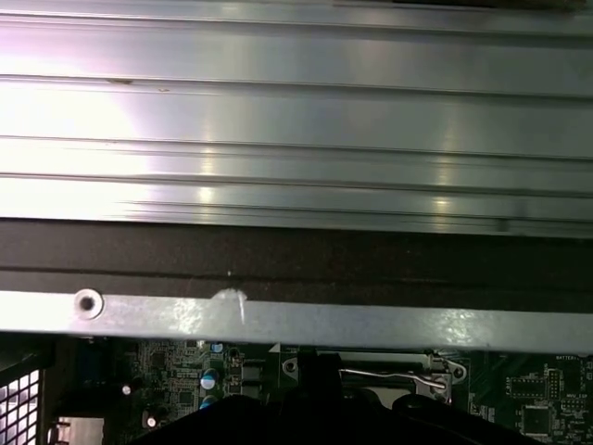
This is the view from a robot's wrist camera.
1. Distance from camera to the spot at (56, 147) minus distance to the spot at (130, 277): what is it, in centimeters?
18
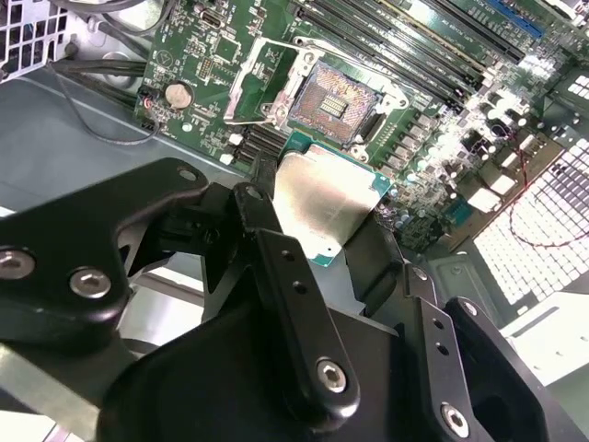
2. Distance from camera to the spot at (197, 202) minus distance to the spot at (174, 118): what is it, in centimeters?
-20
